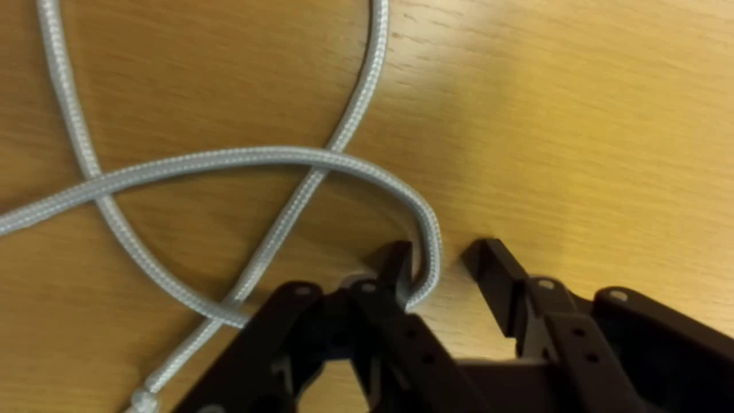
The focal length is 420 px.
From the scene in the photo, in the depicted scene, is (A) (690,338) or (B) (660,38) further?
(B) (660,38)

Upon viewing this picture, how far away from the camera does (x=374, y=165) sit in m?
0.154

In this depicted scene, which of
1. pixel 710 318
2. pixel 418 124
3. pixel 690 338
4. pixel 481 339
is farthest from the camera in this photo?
pixel 710 318

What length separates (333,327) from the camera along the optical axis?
0.105m

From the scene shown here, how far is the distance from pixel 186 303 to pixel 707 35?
0.221m

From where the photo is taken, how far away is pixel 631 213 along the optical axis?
176 mm

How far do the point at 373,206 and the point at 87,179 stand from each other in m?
0.100

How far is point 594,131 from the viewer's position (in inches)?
6.48

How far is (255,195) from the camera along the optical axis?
155 mm

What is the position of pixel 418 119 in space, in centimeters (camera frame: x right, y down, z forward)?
(1.8, -3.3, 15.5)

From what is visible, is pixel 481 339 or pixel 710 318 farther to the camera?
pixel 710 318

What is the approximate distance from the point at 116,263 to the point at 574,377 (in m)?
0.152

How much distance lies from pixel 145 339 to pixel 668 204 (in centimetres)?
21.9

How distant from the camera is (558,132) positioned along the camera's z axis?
163mm

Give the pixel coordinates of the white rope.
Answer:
(241, 156)

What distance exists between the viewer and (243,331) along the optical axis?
103 millimetres

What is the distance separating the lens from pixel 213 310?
0.158 meters

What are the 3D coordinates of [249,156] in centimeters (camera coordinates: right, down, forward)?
(-4.2, -1.8, 14.7)
